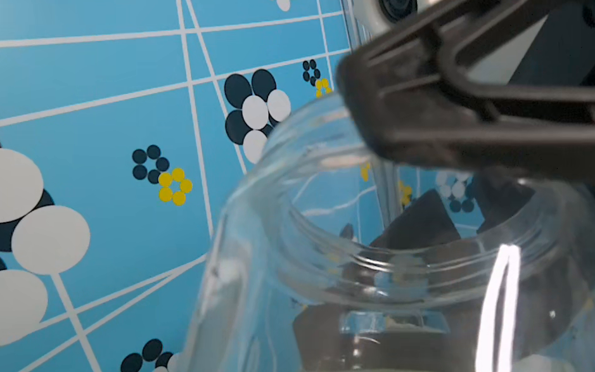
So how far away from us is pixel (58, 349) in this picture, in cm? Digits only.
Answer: 42.8
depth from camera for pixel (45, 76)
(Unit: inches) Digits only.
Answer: 16.7
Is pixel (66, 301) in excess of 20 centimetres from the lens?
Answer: Yes.
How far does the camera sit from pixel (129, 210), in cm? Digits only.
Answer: 47.2
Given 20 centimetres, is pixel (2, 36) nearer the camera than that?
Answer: No.
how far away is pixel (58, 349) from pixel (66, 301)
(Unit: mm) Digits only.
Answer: 37
